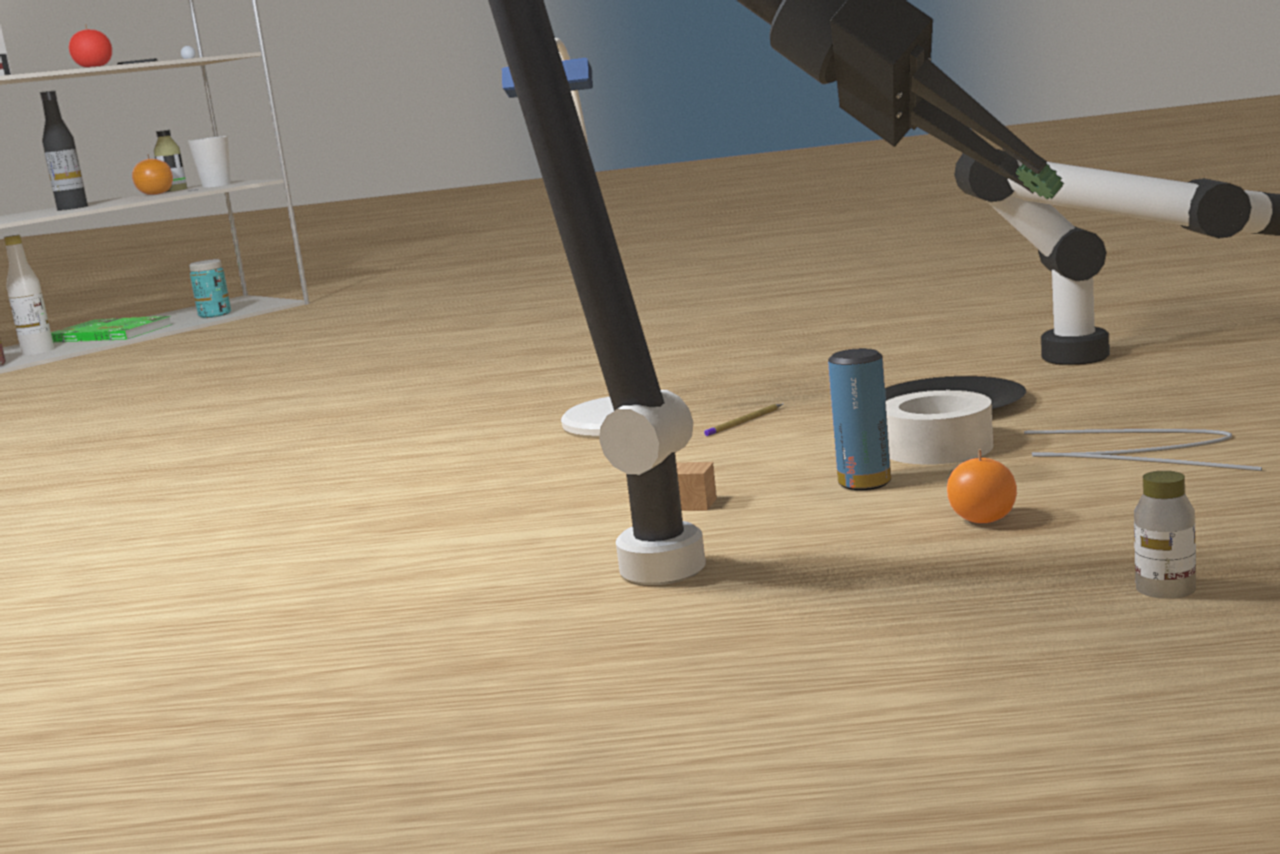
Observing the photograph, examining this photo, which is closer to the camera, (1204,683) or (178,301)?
(1204,683)

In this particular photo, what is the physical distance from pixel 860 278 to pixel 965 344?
639 millimetres

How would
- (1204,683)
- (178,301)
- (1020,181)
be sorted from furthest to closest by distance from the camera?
(178,301) > (1020,181) > (1204,683)

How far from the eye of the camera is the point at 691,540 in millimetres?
1202

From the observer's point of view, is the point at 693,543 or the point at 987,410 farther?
the point at 987,410

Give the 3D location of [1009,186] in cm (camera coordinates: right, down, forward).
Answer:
(45.0, -29.3, 171.2)

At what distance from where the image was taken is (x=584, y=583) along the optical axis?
1224 millimetres

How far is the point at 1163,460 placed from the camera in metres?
1.361

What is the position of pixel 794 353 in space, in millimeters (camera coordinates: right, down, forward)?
(223, -106, 2023)

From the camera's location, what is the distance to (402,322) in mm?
2675

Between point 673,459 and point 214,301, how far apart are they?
6.580ft

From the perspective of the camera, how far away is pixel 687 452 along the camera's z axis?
1.587 metres

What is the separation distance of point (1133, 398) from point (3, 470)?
4.731 feet

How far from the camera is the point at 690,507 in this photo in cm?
138.3

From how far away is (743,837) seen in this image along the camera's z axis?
0.804 metres

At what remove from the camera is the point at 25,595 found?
1365 mm

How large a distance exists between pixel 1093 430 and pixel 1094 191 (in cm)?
35.1
